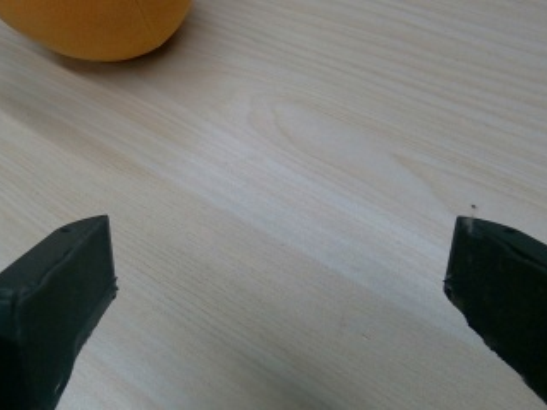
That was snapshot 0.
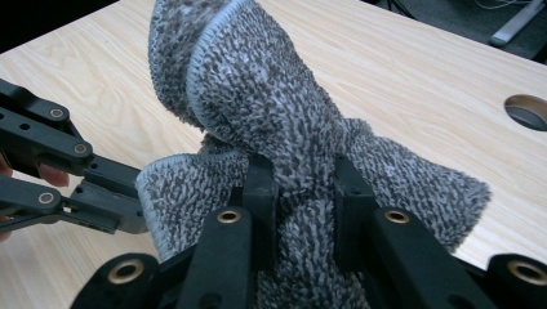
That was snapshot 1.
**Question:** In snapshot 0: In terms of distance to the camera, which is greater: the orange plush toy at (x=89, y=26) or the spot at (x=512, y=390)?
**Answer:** That's the orange plush toy at (x=89, y=26).

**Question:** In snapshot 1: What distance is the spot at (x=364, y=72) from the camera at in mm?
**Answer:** Approximately 319 mm.

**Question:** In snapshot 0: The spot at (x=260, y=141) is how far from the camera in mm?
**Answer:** It's 195 mm away.

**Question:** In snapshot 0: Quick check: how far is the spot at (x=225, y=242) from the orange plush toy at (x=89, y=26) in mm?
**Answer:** It's about 127 mm.

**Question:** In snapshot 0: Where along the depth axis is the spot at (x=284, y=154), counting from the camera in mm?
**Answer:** I'd say 191 mm.

